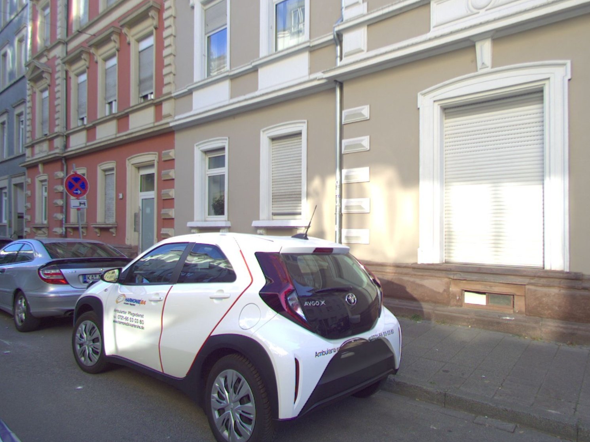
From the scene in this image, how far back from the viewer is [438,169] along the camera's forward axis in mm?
6137

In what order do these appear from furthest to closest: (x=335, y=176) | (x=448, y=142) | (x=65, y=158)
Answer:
1. (x=65, y=158)
2. (x=335, y=176)
3. (x=448, y=142)

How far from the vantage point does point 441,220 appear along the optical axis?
6.10 m

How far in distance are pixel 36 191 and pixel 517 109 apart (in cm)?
1828

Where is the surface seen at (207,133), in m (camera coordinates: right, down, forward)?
(-2.21, -2.15, 10.01)

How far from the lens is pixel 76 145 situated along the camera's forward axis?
14.9m

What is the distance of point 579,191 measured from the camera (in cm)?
495

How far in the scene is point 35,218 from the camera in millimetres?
17159

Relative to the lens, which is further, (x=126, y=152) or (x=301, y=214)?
(x=126, y=152)

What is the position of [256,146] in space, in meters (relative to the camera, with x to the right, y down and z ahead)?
(-0.86, -1.64, 8.89)

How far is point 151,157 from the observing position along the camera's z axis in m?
11.7

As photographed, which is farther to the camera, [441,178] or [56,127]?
[56,127]

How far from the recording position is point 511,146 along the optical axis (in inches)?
224

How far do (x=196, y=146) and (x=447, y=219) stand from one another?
6.68 m

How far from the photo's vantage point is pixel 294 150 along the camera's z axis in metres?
8.41

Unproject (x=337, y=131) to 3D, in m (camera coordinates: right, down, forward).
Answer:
(0.81, -1.65, 7.43)

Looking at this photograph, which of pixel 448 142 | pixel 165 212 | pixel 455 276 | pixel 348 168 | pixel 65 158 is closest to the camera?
pixel 455 276

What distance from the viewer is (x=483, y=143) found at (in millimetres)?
5905

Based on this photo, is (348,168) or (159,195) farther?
(159,195)

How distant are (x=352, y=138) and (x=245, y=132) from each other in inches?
119

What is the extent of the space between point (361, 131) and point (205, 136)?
4.66 meters

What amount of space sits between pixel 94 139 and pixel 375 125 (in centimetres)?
1128

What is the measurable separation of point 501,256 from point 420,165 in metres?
1.79
